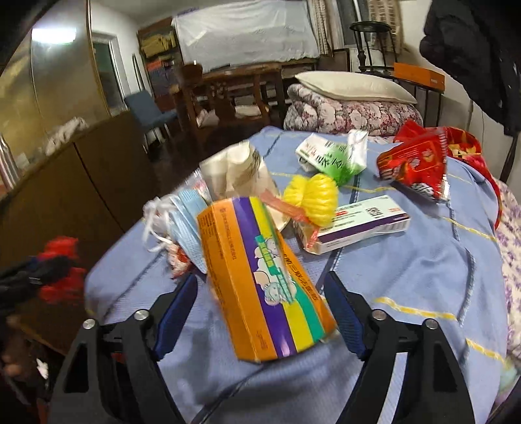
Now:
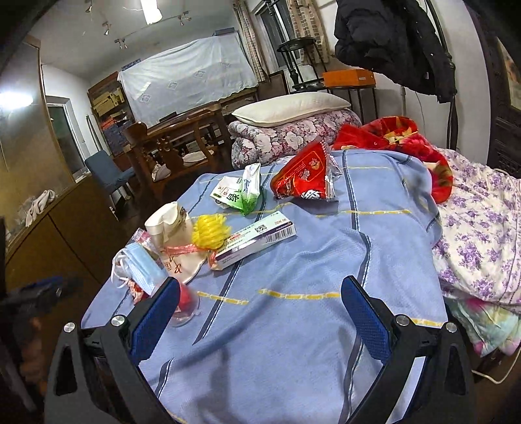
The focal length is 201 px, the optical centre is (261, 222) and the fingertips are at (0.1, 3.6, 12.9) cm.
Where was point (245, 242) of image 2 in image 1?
[358, 225]
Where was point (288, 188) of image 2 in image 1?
[396, 171]
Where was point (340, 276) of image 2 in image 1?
[450, 294]
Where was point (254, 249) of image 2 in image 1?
[363, 237]
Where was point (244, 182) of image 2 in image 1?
[350, 147]
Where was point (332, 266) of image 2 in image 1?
[444, 281]
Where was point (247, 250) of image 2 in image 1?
[359, 236]
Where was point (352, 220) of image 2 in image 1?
[452, 230]
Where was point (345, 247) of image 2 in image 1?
[455, 261]
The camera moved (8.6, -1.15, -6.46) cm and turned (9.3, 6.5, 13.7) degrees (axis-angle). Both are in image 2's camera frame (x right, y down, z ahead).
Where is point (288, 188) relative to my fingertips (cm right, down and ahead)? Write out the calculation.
Match in image 1: (396, 171)
Lens distortion: too large to triangulate
Estimated depth ≈ 28.4 cm
Right of the camera = (x - centre x) × depth / focal length = (288 - 261) × 28.4 / 201 = 3.8 cm
Down from the camera = (y - centre y) × depth / focal length = (188 - 222) × 28.4 / 201 = -4.8 cm
From the fingertips = (right, down, depth) - fingertips = (3.8, -4.8, 28.4) - (0.1, 3.6, 12.9) = (3.7, -8.4, 15.5) cm
Is that point where the fingertips would close? no
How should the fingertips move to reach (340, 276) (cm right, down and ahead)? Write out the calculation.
Match in image 1: (450, 294)
Lens distortion: too large to triangulate
Estimated depth ≈ 18.1 cm
Right of the camera ≈ 7.7 cm
Down from the camera ≈ 5.2 cm
From the fingertips = (right, down, depth) - fingertips = (7.7, 5.2, 18.1) - (0.1, 3.6, 12.9) = (7.6, 1.6, 5.2) cm
Is that point where the fingertips would close? no
